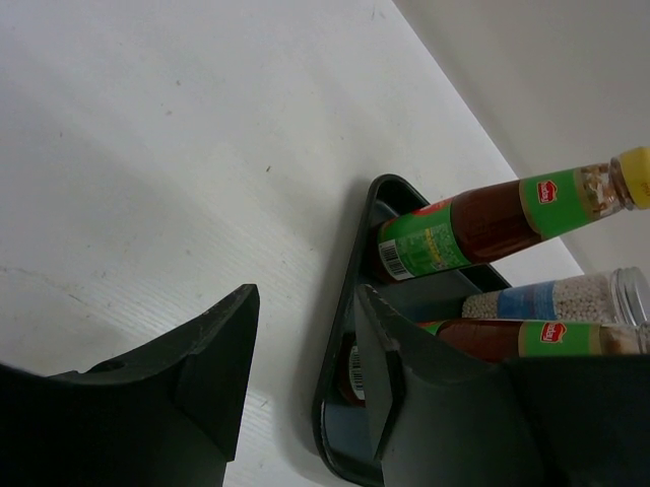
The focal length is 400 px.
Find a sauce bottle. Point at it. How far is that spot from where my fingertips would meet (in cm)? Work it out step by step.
Where the fingertips would meet: at (304, 293), depth ≈ 14.9 cm
Sauce bottle: at (481, 225), depth ≈ 25.5 cm
Ahead = object depth − fingertip depth = 25.5 − 14.9 = 10.6 cm
Right of the fingertips ≈ 11.1 cm
Down from the fingertips ≈ -3.2 cm
Total distance = √(ahead² + right² + down²) = √(10.6² + 11.1² + (-3.2)²) = 15.7 cm
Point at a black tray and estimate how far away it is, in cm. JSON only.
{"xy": [434, 296], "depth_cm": 38.2}
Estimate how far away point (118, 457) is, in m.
0.058
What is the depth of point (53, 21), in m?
0.208
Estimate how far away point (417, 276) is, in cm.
30.8
